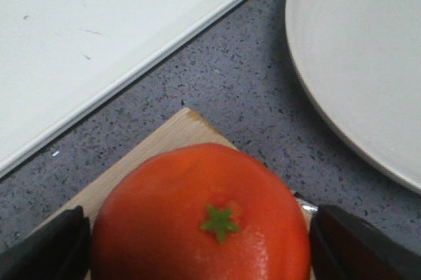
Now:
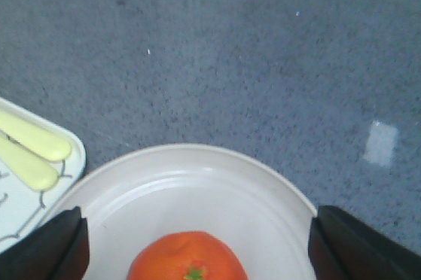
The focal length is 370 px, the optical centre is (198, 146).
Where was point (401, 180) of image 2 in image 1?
out of view
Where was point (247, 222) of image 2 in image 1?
out of view
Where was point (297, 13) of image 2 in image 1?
out of view
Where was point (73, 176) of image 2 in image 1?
out of view
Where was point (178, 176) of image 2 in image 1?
out of view
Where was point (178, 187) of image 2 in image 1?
out of view
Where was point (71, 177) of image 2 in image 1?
out of view
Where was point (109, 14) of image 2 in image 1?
out of view
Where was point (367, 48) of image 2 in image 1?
out of view
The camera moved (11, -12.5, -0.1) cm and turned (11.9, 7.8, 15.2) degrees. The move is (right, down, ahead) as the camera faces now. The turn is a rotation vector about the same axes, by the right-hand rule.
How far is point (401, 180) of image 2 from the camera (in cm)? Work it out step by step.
Same point in image 1: out of view, so can't triangulate
Depth ≈ 29.8 cm
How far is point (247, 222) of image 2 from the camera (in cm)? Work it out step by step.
Same point in image 1: out of view, so can't triangulate
Depth ≈ 26.7 cm
